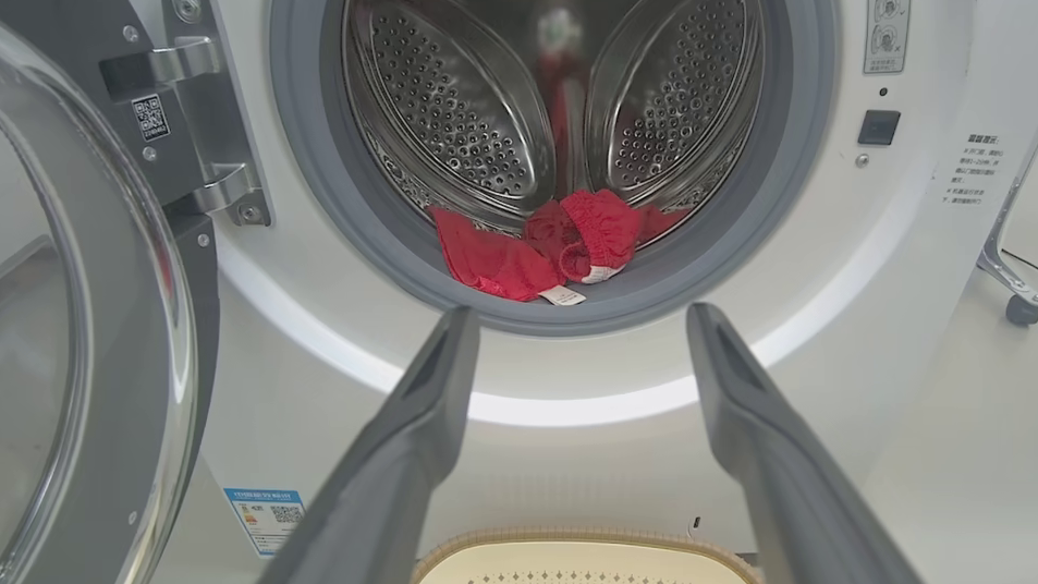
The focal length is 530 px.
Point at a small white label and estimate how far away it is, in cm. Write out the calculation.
Location: (972, 173)
Edge pixels: (959, 205), (984, 134)
Size in pixels = √((984 − 959)² + (205 − 134)²) = 75 px
True size ≈ 4.6 cm
Depth = focal length × true size / size in pixels = 530 × 4.6 / 75 = 32.5 cm
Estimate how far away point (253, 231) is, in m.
0.35
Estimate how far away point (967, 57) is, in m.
0.29
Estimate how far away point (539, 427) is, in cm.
44.1
